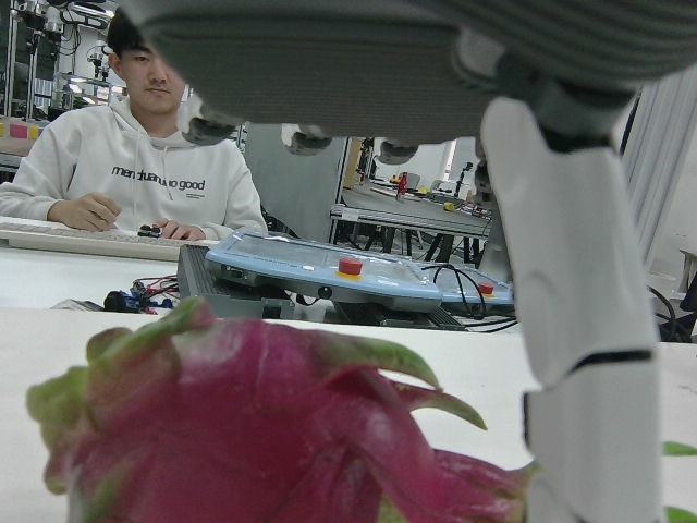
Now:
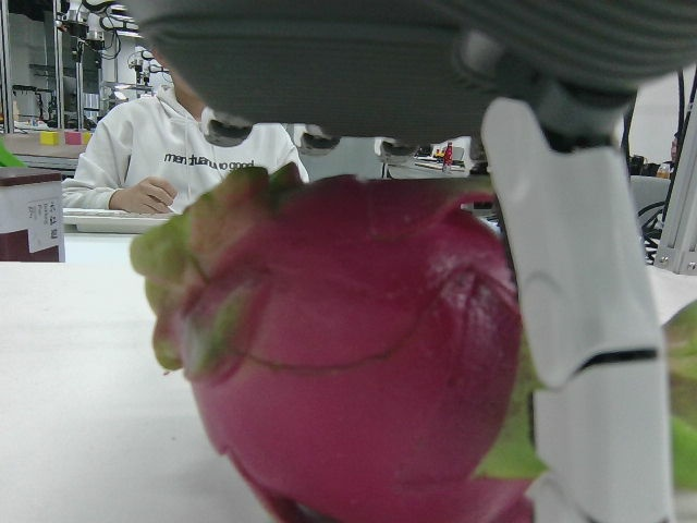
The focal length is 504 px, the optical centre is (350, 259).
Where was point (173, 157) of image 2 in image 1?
[121, 170]
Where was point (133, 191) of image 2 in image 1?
[75, 205]
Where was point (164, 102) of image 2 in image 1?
[117, 114]
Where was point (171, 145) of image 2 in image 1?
[120, 158]
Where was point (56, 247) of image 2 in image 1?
out of view
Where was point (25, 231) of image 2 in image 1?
out of view
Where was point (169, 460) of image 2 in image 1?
out of view
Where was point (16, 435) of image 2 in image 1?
out of view
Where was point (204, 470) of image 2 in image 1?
out of view
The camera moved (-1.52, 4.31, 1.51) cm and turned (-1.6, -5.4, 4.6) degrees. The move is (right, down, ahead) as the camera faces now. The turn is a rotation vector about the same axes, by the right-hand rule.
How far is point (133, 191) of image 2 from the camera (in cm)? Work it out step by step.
Same point in image 1: (75, 205)
Lens distortion: small
With the camera's turn undone = (75, 205) rotated by (1.6, 5.4, -4.6) degrees = (129, 213)
Disparity in y = 213 − 191 = 22 px
Pixels from centre = 213 − 259 = -46 px
Depth = (focal length × move down − pixels from centre × move ahead) ÷ disparity = (504 × 4.31 − (-46) × 1.51) ÷ 22 = (2172.24 − (-69.46)) ÷ 22 = 2241.7 ÷ 22 = 101.9 cm
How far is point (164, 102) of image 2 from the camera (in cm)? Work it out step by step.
Same point in image 1: (117, 114)
Lens distortion: small
With the camera's turn undone = (117, 114) rotated by (1.6, 5.4, -4.6) degrees = (160, 121)
Disparity in y = 121 − 102 = 19 px
Pixels from centre = 121 − 259 = -138 px
Depth = (focal length × move down − pixels from centre × move ahead) ÷ disparity = (504 × 4.31 − (-138) × 1.51) ÷ 19 = (2172.24 − (-208.38)) ÷ 19 = 2380.62 ÷ 19 = 125.3 cm
